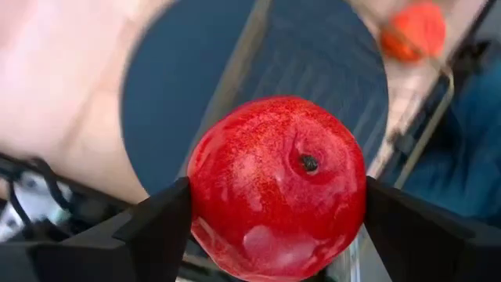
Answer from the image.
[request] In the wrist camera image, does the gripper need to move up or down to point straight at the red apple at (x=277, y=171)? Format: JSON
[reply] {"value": "up"}
